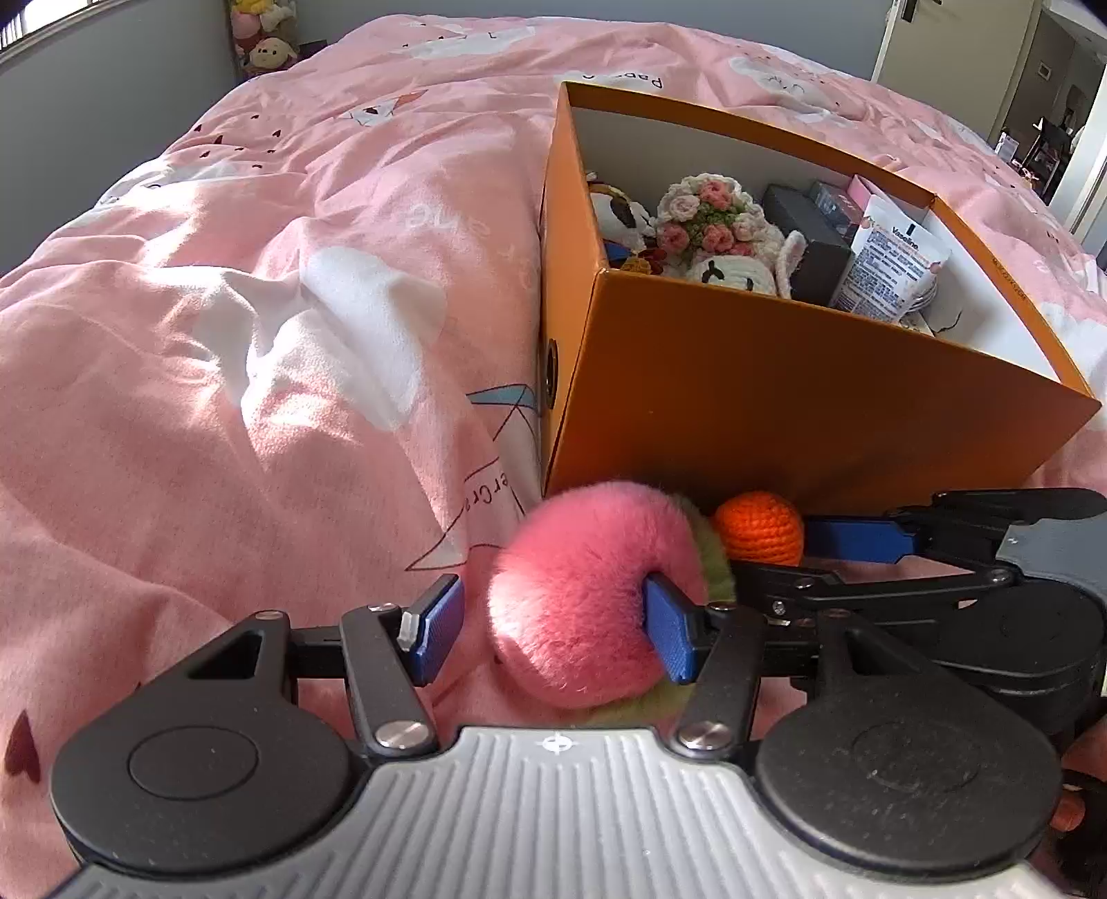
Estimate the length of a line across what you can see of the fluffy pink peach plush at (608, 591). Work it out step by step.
Real size ≈ 7.3 cm
Endpoints: (490, 621), (700, 569)
Size in the image = √((700 - 490)² + (621 - 569)²) = 216 px
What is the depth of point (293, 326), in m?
0.196
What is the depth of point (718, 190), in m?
0.246
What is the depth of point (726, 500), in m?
0.216
